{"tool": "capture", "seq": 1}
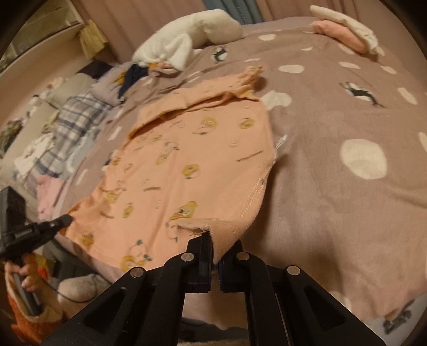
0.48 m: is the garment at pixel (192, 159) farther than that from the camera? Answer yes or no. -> no
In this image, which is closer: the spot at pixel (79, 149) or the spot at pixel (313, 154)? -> spot at pixel (313, 154)
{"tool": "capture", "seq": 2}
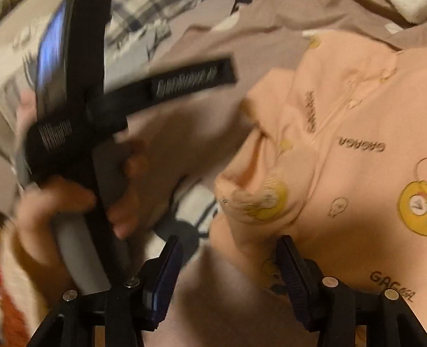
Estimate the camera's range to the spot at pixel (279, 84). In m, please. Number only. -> 0.171
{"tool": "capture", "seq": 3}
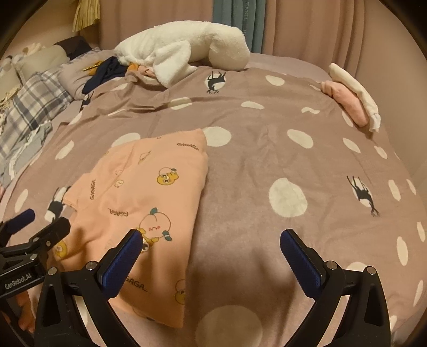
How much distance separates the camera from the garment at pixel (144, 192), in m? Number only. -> 0.169
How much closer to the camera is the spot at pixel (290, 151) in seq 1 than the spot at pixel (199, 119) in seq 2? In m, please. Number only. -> 0.054
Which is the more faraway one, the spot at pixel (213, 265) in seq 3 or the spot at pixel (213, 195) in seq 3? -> spot at pixel (213, 195) in seq 3
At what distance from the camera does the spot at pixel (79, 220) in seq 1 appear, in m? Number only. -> 0.228
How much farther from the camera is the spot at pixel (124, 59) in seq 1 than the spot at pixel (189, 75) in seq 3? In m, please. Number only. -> 0.699
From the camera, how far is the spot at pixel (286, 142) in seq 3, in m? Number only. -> 0.314
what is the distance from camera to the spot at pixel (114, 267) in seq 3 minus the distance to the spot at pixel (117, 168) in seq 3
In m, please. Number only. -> -0.142
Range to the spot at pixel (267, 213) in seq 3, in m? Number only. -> 0.203
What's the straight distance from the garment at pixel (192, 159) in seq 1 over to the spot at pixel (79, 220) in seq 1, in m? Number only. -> 0.243
